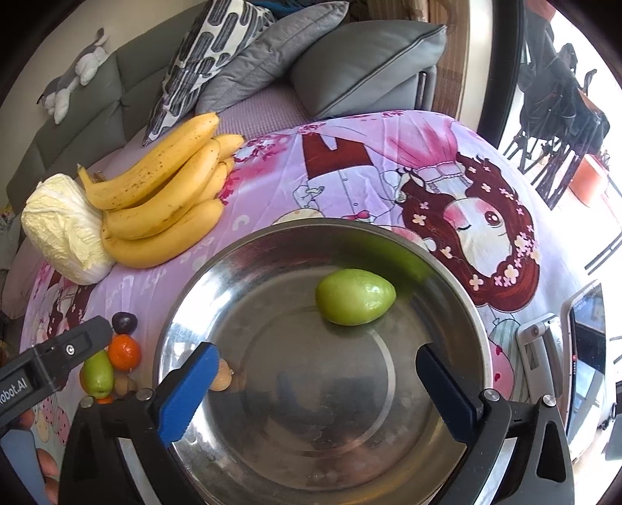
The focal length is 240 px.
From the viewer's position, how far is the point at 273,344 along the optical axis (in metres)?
0.176

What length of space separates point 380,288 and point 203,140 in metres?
0.227

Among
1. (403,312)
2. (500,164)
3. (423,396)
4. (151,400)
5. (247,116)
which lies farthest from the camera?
(247,116)

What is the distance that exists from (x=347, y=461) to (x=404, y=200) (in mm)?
234

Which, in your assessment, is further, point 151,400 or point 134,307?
point 134,307

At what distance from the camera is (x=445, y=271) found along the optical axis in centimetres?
14.8

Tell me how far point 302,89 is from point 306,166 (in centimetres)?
24.5

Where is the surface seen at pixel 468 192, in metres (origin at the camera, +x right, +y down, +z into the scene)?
(0.167, -0.089, 0.211)

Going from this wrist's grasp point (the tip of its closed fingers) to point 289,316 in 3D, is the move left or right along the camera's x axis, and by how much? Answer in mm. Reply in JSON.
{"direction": "left", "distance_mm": 21}

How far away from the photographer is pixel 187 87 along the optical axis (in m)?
0.332

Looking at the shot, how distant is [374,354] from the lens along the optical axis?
16.3cm

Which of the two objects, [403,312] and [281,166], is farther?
[281,166]

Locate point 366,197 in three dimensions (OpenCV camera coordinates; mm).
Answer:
(52, -78, 231)

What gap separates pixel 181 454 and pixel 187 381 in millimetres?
103

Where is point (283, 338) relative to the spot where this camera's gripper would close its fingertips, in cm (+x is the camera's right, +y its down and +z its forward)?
(-2.6, 1.3, 4.9)

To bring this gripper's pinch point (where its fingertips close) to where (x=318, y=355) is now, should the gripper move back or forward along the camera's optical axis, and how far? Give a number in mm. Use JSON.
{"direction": "forward", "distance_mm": 39}

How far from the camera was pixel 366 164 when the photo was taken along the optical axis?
0.259 meters

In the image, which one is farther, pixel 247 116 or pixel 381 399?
pixel 247 116

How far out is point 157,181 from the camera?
20.1cm

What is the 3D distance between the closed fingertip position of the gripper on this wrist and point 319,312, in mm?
55

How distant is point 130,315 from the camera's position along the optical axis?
195 millimetres

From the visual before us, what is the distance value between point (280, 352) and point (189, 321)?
78 mm

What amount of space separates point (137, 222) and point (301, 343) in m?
0.209

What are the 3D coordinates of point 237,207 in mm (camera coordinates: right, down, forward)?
(-89, -76, 256)

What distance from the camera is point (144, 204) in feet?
0.661

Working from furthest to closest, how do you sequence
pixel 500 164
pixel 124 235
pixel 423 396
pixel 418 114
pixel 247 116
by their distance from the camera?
pixel 247 116 → pixel 418 114 → pixel 500 164 → pixel 124 235 → pixel 423 396

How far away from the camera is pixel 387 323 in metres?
0.170
